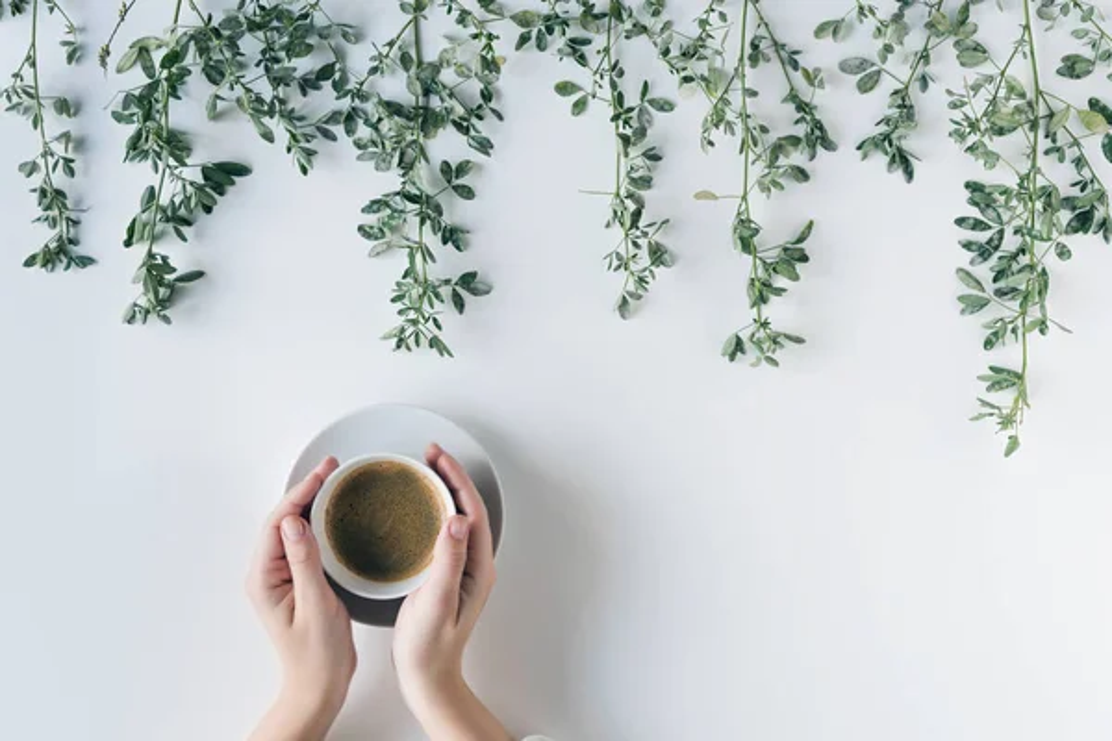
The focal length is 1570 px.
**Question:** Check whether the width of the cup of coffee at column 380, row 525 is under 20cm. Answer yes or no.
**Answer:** Yes.

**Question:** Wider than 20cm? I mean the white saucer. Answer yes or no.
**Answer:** No.

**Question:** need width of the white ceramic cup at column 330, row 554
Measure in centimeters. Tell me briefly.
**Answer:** Just about 9.3cm.

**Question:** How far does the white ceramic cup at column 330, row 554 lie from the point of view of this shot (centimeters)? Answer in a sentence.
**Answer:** The camera is 100.8cm from the white ceramic cup at column 330, row 554.

